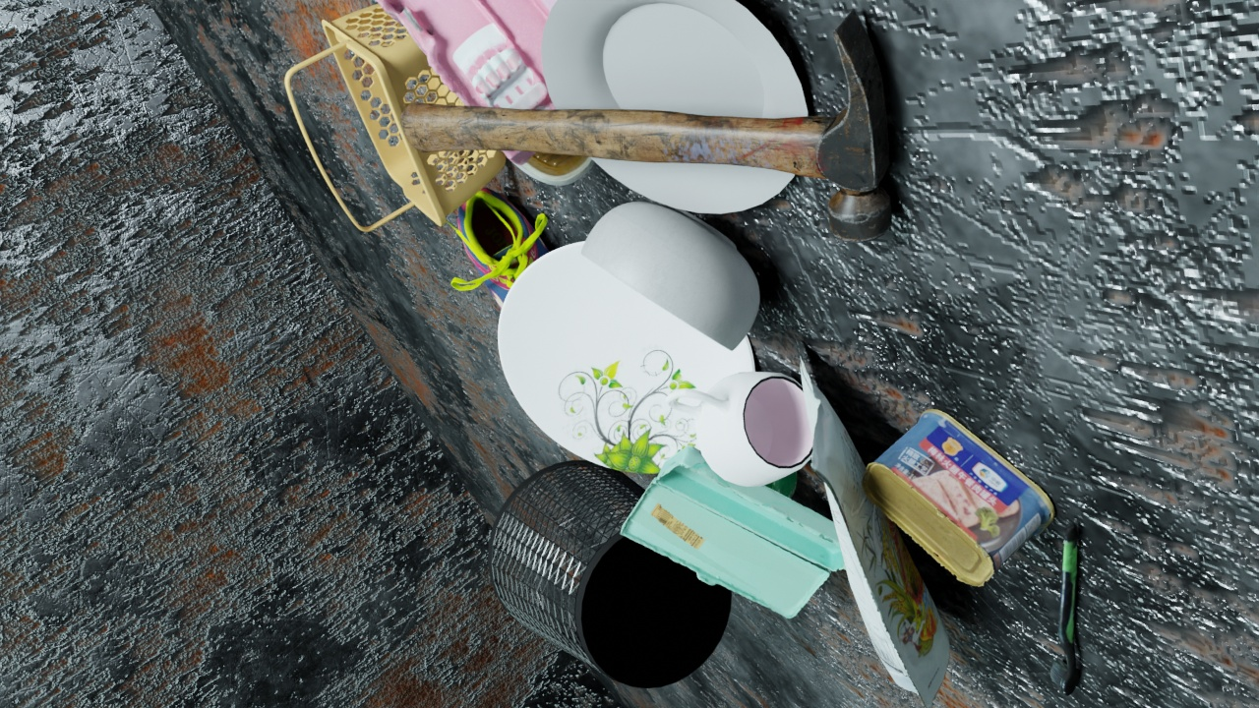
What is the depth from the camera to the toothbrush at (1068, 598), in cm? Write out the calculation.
Edges: (1070, 528), (1069, 695)
Real span across the view: about 10.8 cm
Span in pixels = sqrt((1070 - 1069)^2 + (695 - 528)^2) = 167 px
Focal length: about 900 px
Depth = focal length * real span / span in pixels = 900 * 10.8 / 167 = 58.2 cm
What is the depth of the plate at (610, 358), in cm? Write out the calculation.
Edges: (499, 316), (694, 432)
Real span across the view: about 19.7 cm
Span in pixels = sqrt((694 - 499)^2 + (432 - 316)^2) = 227 px
Depth = focal length * real span / span in pixels = 900 * 19.7 / 227 = 78.1 cm
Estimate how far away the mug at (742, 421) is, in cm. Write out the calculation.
Edges: (671, 405), (808, 405)
Real span across the view: about 10.7 cm
Span in pixels = 808 - 671 = 137 px
Depth = focal length * real span / span in pixels = 900 * 10.7 / 137 = 70.3 cm
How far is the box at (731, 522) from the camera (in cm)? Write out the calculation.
Edges: (646, 488), (825, 580)
Real span across the view: about 17.8 cm
Span in pixels = sqrt((825 - 646)^2 + (580 - 488)^2) = 201 px
Depth = focal length * real span / span in pixels = 900 * 17.8 / 201 = 79.7 cm
